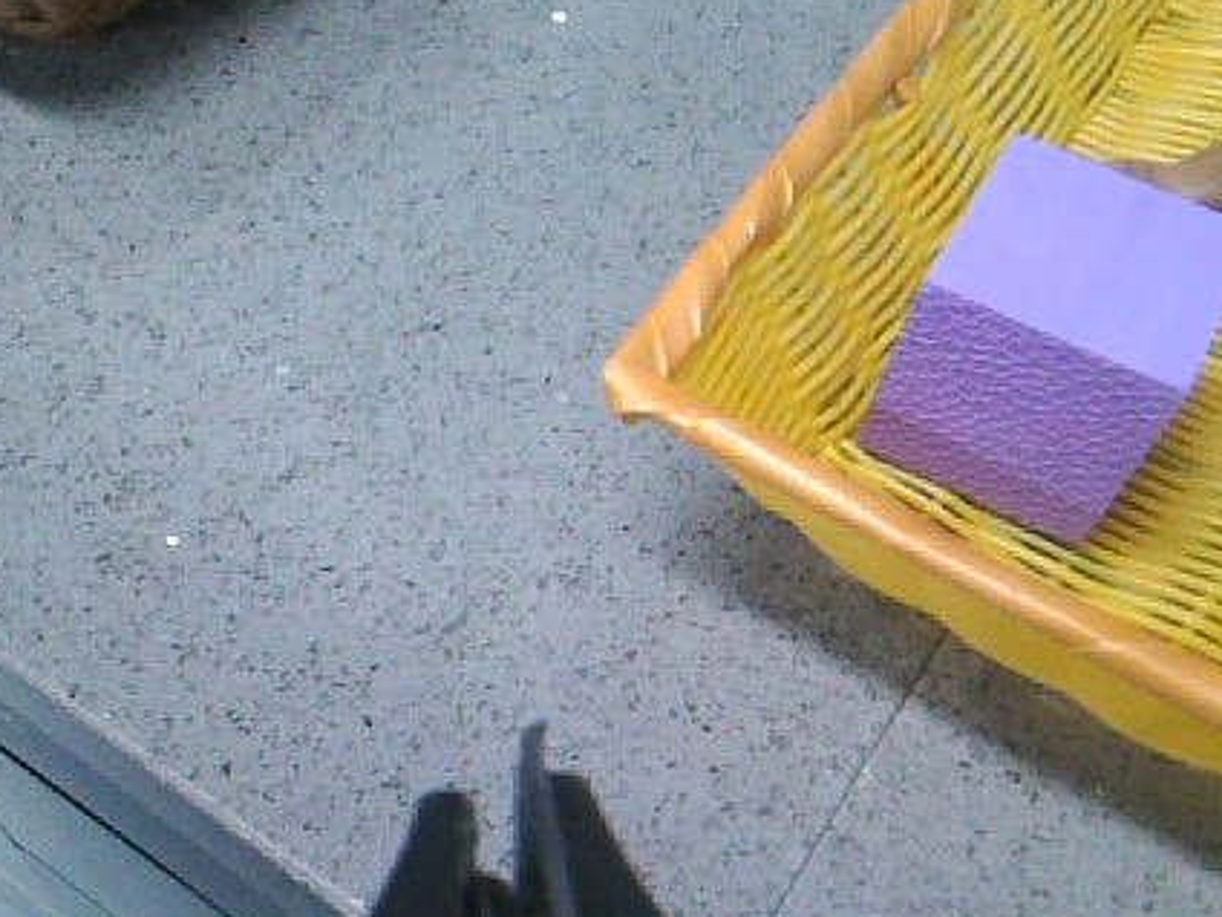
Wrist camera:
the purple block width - 5.7 centimeters.
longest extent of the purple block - 8.1 centimeters.
